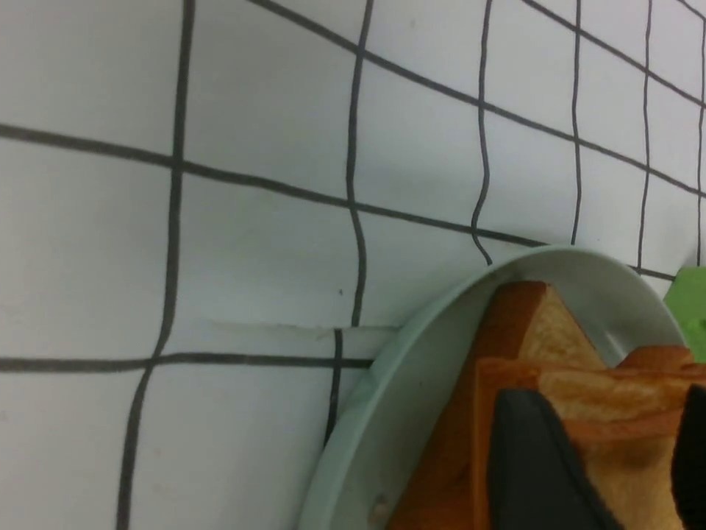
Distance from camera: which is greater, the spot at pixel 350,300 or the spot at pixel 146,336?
The spot at pixel 350,300.
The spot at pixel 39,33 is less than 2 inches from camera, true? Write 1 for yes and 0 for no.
0
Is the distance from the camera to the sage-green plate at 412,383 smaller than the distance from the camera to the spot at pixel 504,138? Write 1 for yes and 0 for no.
1
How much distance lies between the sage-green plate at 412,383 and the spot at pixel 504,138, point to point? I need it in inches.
3.4 inches.
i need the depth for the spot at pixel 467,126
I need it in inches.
7.9 inches.
